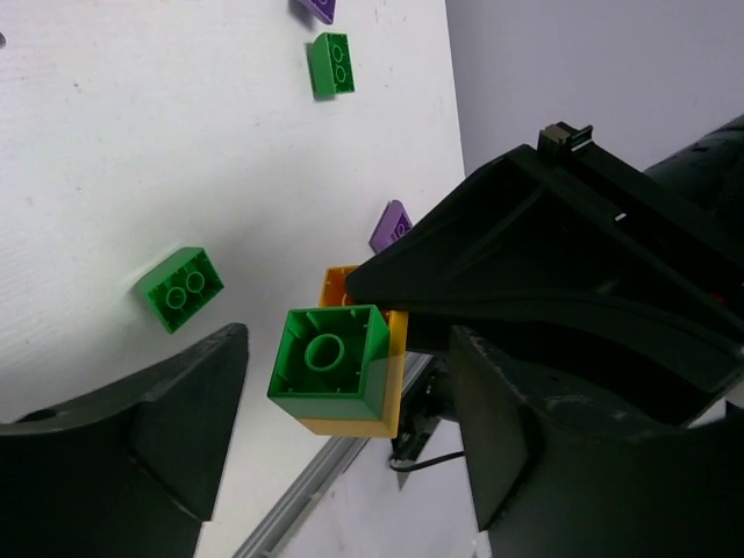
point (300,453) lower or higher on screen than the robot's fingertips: lower
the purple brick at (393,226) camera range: 0.485 m
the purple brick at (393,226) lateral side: right
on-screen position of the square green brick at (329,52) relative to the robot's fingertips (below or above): above
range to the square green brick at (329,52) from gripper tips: 0.311 m
